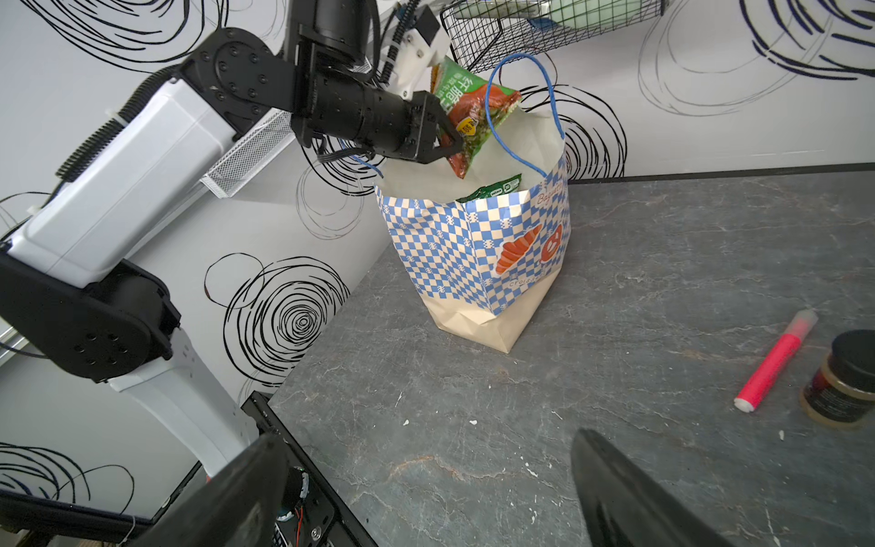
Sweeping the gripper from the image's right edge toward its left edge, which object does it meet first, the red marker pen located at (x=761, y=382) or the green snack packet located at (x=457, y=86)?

the red marker pen

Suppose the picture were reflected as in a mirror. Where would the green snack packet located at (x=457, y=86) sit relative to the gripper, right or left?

left

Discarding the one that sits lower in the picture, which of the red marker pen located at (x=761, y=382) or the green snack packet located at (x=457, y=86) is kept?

the green snack packet

